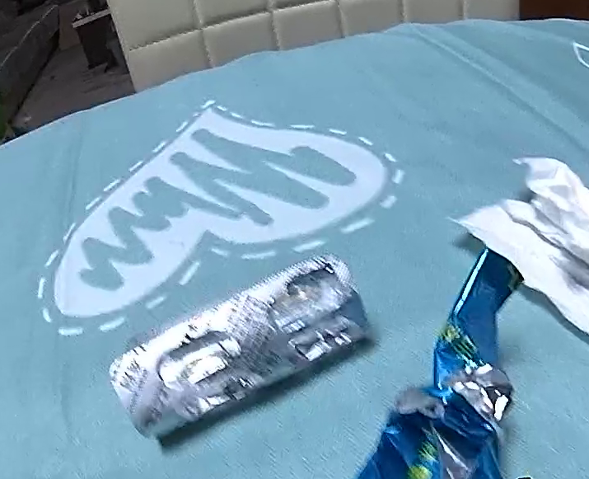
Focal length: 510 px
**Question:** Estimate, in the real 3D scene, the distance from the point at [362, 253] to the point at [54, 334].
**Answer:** 12.5 cm

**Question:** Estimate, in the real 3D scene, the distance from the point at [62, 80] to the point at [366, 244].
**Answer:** 339.5 cm

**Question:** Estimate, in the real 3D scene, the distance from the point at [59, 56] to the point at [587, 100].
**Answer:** 411.6 cm

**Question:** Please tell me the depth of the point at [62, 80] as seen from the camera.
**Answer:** 299.7 cm

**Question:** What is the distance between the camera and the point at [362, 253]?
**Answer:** 18.7 cm

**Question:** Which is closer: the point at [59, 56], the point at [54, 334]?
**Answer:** The point at [54, 334]

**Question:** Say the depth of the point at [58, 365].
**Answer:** 17.3 cm

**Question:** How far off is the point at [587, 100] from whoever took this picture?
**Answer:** 26.1 cm

